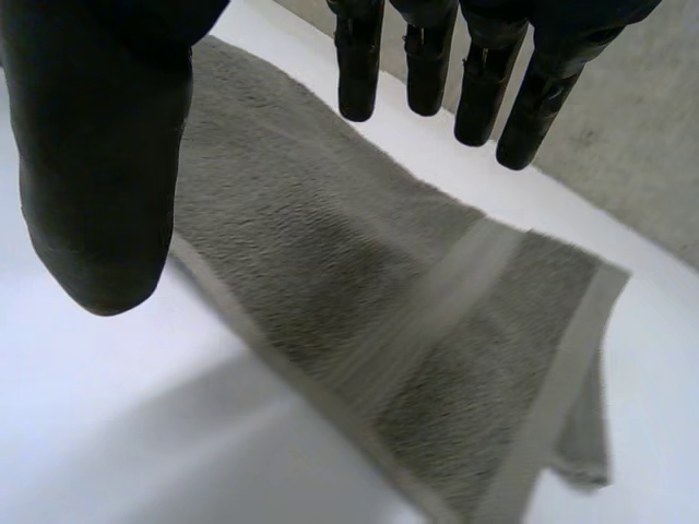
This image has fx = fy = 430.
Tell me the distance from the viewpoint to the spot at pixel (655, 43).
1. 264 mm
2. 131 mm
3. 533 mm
3

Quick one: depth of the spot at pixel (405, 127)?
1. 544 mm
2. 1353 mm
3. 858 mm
1

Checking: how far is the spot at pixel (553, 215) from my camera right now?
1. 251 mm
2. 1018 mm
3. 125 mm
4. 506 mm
4

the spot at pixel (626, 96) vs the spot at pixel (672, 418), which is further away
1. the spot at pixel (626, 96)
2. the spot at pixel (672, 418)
1

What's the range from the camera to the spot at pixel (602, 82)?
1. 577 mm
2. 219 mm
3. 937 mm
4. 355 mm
1

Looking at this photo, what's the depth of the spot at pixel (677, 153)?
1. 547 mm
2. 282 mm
1

